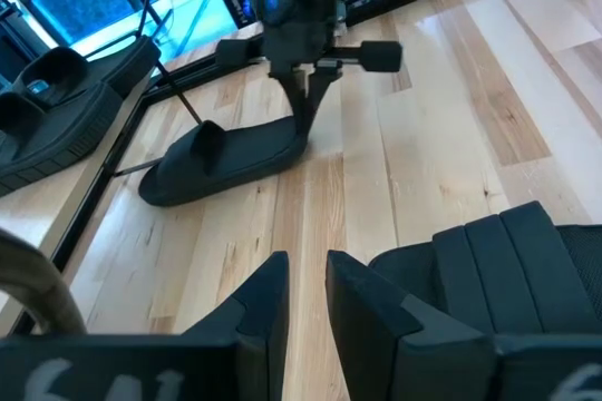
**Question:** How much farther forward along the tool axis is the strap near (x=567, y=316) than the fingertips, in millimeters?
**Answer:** 49

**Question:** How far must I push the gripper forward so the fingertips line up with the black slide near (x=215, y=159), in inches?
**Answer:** 14.6

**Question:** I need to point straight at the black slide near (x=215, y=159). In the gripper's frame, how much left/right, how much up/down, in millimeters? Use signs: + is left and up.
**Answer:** (+92, -52)

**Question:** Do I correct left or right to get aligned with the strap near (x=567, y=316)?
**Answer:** right

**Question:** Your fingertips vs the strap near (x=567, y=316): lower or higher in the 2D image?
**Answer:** higher

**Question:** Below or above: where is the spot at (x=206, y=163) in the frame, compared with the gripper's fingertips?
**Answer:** above

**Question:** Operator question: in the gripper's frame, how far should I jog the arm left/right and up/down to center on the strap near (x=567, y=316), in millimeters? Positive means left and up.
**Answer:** (-132, -56)

